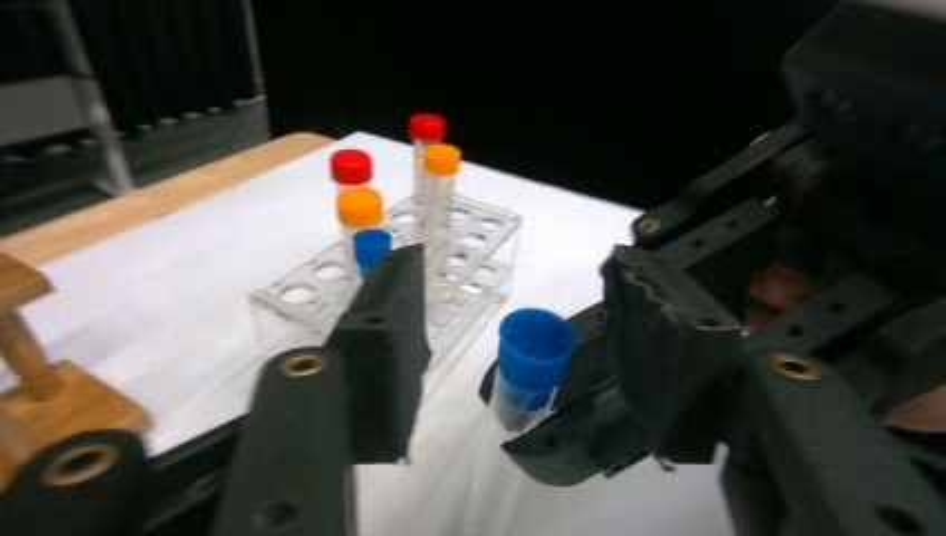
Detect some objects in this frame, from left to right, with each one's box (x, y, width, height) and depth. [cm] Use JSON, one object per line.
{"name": "wooden stand", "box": [0, 255, 152, 236], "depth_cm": 23.9}
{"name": "clear test tube rack", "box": [250, 194, 272, 183], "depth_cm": 23.2}
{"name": "red-capped test tube", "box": [330, 150, 43, 42], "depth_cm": 23.8}
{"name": "red-capped test tube", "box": [408, 112, 38, 93], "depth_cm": 29.6}

